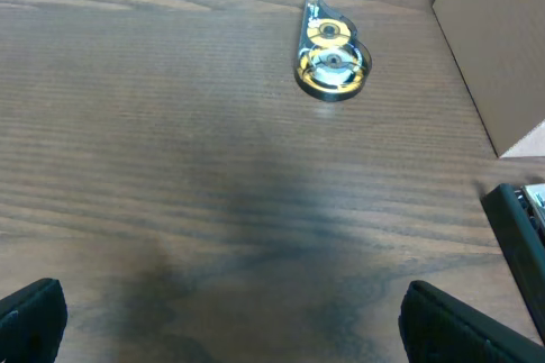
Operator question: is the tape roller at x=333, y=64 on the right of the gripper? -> yes
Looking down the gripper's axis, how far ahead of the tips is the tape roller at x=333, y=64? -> roughly 0.164 metres
